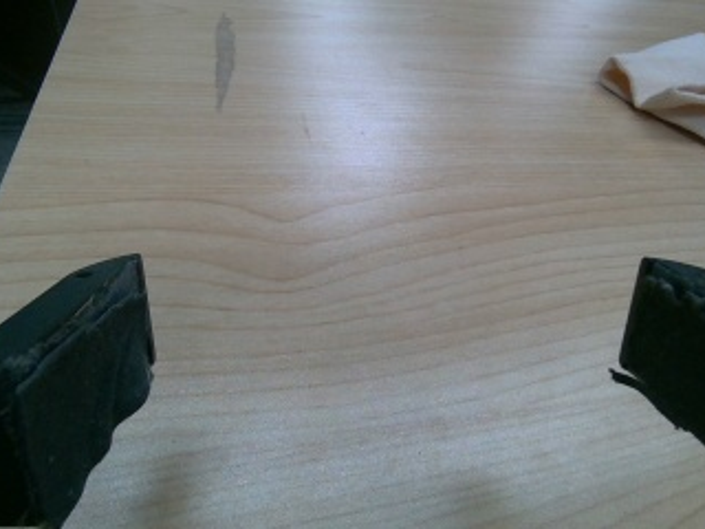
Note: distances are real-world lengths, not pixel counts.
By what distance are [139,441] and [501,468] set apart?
86mm

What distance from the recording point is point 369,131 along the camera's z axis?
0.199 metres

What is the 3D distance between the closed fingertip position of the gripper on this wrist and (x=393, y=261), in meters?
0.043

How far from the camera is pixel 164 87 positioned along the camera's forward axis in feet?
0.655

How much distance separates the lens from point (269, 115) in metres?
0.197

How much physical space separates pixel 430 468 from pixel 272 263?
73 millimetres

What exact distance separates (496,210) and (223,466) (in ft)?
0.417

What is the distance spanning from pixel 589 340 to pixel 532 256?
3.4 centimetres

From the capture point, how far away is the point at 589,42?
29.2 centimetres

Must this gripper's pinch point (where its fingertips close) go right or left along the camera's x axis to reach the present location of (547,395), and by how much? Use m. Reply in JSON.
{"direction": "right", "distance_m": 0.047}

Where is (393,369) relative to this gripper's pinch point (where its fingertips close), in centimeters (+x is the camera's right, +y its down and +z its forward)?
(0.5, 2.1, 1.6)

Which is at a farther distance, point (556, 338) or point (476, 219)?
point (476, 219)

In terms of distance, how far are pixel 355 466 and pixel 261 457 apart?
22mm

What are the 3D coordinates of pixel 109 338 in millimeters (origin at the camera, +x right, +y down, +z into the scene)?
(-38, 11, 73)

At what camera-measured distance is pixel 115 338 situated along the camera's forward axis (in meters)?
0.075

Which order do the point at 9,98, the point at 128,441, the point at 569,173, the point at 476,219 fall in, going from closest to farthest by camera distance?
the point at 128,441 → the point at 476,219 → the point at 569,173 → the point at 9,98

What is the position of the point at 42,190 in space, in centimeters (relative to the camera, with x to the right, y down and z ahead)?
(-10.2, -2.4, 15.3)

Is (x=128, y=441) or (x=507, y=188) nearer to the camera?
(x=128, y=441)

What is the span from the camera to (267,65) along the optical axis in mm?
223

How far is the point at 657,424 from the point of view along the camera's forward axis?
130 millimetres

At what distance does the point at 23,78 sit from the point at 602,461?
1366 millimetres

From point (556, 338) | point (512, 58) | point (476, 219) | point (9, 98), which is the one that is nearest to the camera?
point (556, 338)

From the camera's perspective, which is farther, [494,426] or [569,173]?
[569,173]

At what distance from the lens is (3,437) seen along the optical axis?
0.054 m

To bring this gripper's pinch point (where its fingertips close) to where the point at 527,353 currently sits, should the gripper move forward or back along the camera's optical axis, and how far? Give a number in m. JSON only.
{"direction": "forward", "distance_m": 0.025}

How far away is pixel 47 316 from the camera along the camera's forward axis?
65 millimetres

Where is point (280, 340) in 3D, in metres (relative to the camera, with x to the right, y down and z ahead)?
(-0.020, 0.021, 0.130)
